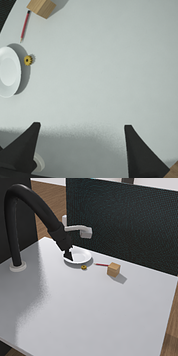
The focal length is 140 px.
Q1. What's the length of the vector from the plate near (5, 72) to the pencil near (24, 25)? Measure in inches.
A1. 7.0 in

Q2. Please report the distance between the lens and the pencil near (24, 25). Measure in inches.
A2. 15.8 in

Q3. What's the range from the camera to the plate near (5, 72)? Measure in inches.
A3. 17.9 in

Q4. Relative to the camera, is the cube near (41, 5) nearer than the gear near (28, 60)? (Y/N)
A4. Y

Q5. is the surface at (58, 33) closer than 7 in to the camera
(Y/N)
A5. N

Q6. Tell me the distance from the camera to the surface at (66, 1). Measure in inches.
A6. 14.1 in

Q7. Please report the distance between the lens and the surface at (30, 113). Measure in inches.
A7. 17.7 in

